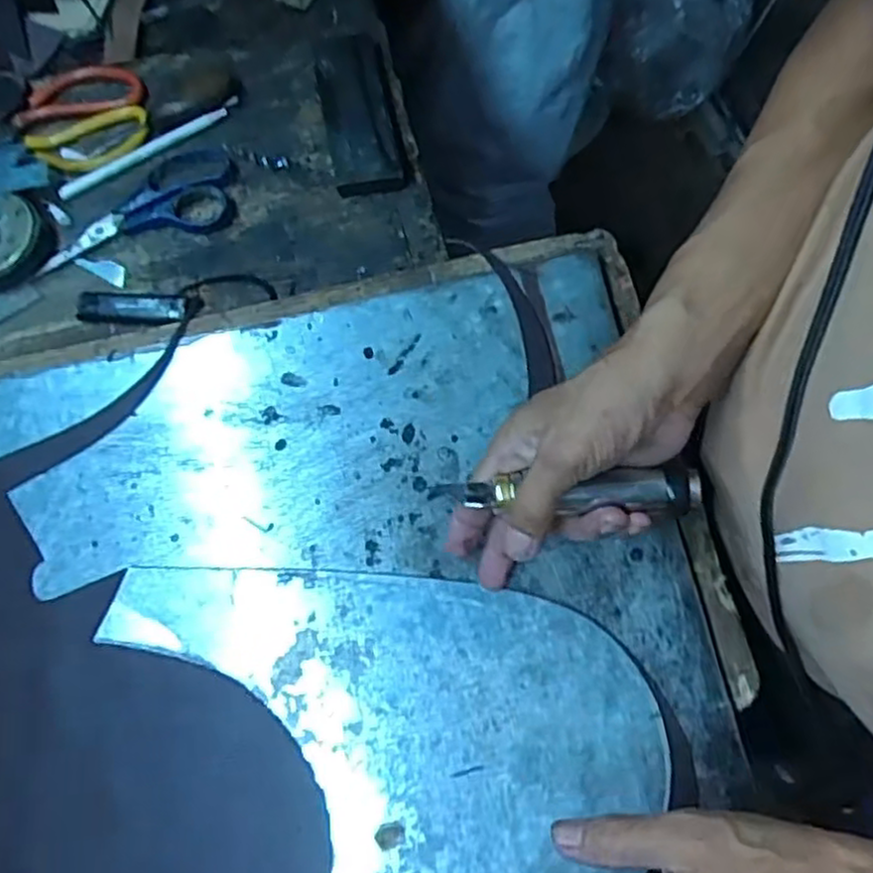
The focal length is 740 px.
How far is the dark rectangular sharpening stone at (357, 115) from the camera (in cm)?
58.1
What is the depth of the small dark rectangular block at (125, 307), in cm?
53.6
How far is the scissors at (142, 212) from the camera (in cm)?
56.1
